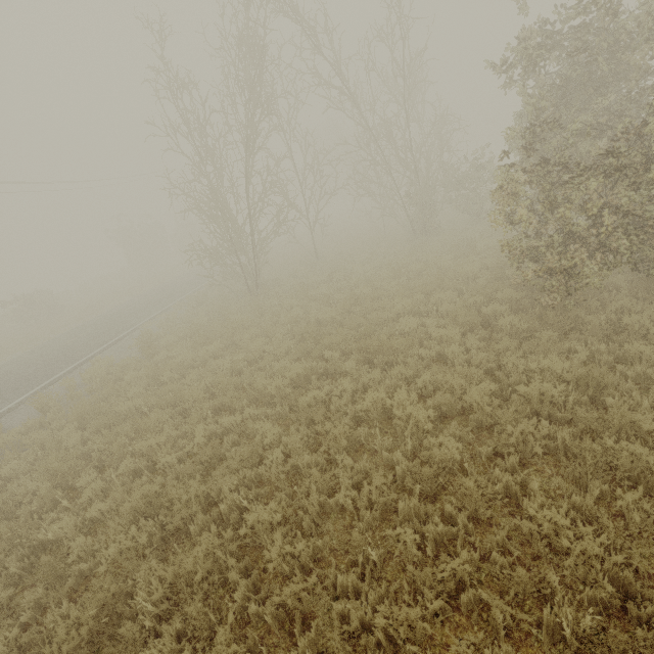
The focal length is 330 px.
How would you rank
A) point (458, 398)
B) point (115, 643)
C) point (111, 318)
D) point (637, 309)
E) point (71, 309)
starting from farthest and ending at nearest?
1. point (71, 309)
2. point (111, 318)
3. point (637, 309)
4. point (458, 398)
5. point (115, 643)

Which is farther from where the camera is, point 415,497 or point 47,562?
point 47,562

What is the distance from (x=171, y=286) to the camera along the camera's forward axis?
85.6 feet

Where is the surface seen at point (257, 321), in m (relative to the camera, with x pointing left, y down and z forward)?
(2.80, -0.22, 13.07)

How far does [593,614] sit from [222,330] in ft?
38.3

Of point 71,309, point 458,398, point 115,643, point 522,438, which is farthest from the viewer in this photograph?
point 71,309

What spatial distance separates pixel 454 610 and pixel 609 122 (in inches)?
471

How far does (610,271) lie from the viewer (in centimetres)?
705

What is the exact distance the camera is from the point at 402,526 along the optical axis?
12.9ft

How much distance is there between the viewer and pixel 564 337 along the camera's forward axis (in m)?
7.18

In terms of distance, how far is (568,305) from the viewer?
287 inches

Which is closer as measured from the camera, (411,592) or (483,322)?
(411,592)

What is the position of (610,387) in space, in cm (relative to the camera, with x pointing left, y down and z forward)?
(-440, 94, 508)

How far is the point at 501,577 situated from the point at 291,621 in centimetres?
230

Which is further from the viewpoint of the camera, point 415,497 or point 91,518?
point 91,518

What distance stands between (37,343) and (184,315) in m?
10.9

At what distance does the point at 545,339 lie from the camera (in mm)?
6320

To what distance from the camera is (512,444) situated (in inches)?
198

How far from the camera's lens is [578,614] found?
9.27 feet

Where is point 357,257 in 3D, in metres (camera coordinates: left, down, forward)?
(-1.72, -3.99, 18.66)

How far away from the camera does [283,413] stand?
7.15 meters

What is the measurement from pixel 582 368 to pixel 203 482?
671 centimetres

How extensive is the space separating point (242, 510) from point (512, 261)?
315 inches
